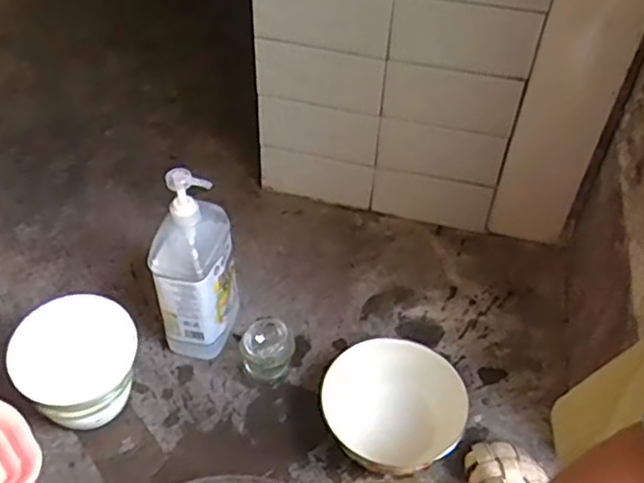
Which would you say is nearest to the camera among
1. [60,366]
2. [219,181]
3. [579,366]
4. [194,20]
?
[60,366]

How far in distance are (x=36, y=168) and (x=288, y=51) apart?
0.57 meters

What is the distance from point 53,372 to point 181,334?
171 mm

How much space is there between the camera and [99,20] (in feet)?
5.30

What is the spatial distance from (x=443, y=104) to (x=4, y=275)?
72.3 cm

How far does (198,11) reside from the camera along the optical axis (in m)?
1.60

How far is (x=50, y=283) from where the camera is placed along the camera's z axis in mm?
1021

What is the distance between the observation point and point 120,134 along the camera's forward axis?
1309mm

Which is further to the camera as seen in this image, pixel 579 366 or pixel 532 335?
pixel 532 335

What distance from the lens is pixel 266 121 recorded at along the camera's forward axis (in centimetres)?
106.9

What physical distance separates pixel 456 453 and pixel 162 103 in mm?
925

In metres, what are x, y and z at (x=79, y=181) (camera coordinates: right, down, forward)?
(-0.444, -0.109, 1.217)

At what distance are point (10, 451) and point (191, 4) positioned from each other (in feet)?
3.94

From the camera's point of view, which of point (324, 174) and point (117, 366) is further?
point (324, 174)

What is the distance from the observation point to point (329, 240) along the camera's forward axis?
1.10 metres

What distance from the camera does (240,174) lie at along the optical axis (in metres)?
1.19

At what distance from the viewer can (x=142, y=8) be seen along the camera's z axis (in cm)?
163.5

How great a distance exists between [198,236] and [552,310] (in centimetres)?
55.9

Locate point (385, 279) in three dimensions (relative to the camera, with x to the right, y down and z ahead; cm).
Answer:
(10.1, 6.1, 104.3)

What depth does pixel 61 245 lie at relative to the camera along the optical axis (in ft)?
3.54

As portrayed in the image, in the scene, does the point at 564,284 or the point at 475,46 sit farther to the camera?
the point at 564,284

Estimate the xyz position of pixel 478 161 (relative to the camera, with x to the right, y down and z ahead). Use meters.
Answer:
(0.244, -0.125, 1.018)

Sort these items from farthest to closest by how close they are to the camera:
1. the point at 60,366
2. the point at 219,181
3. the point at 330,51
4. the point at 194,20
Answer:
the point at 194,20, the point at 219,181, the point at 330,51, the point at 60,366
